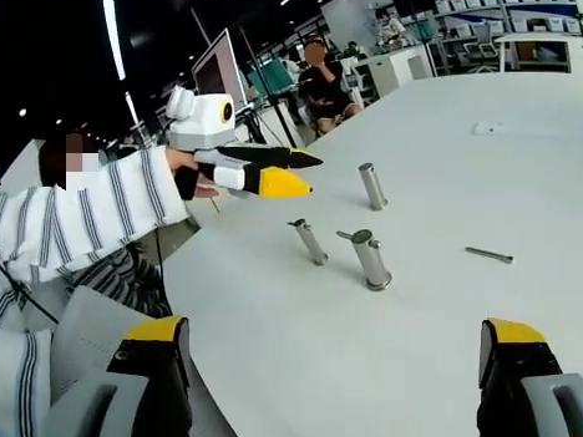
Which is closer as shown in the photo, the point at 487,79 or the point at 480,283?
the point at 480,283

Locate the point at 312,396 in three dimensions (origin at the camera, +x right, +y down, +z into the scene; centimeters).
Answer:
(1.2, 14.8, 18.3)

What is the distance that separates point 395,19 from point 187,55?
378.4 cm

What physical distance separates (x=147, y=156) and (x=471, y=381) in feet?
1.27

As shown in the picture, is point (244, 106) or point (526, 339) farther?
point (244, 106)

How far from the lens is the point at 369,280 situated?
24.3 cm

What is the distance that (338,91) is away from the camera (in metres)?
2.09

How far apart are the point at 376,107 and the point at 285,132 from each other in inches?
52.28

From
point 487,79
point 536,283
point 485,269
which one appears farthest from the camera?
point 487,79

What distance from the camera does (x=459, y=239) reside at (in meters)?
0.24

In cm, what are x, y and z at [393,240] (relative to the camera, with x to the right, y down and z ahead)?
(11.6, 2.7, 28.7)

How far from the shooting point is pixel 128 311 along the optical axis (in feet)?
1.00

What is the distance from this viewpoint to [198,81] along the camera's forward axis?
0.85 m

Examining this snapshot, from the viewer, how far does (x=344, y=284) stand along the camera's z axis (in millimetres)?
272

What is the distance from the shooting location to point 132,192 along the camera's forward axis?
0.28 m

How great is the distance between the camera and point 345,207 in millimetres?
392

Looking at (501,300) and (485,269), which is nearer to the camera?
(501,300)

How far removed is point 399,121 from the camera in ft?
1.95

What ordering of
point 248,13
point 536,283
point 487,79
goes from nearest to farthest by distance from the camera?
1. point 536,283
2. point 487,79
3. point 248,13

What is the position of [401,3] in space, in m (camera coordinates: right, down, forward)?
(1.495, -3.137, 2.628)

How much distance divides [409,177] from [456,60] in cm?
515.8

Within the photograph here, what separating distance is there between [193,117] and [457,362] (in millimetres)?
338

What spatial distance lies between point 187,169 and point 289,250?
0.17 meters
